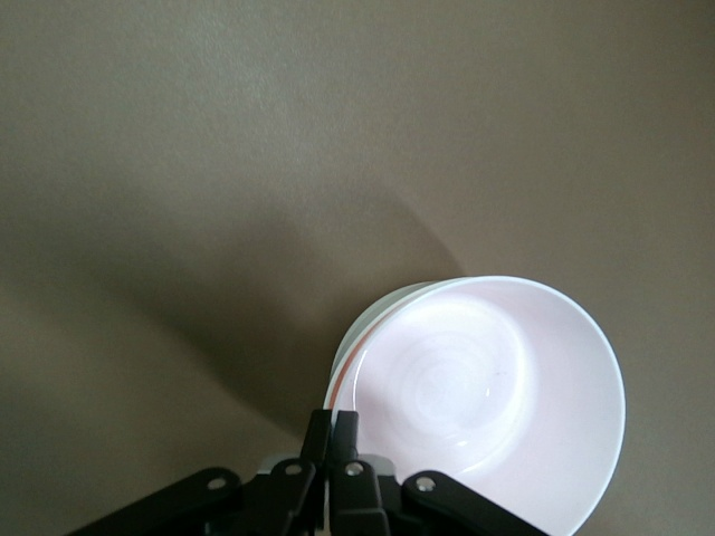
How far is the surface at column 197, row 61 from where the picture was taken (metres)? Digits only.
0.16

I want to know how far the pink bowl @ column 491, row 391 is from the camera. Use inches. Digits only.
8

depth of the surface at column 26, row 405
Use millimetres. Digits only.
177

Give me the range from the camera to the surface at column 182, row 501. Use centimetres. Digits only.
10

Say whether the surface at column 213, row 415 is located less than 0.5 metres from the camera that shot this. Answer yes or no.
yes

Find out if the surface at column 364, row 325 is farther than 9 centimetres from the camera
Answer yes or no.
yes

